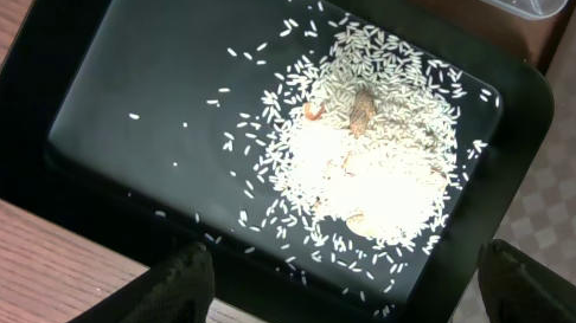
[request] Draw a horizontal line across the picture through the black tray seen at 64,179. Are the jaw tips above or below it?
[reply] Below
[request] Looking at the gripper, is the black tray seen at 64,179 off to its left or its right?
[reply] Left
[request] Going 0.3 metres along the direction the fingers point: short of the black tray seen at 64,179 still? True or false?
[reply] False
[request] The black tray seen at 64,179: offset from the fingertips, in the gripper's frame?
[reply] Left 0.171 metres, down 0.061 metres, forward 0.125 metres
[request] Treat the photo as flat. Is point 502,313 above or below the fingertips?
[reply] Below
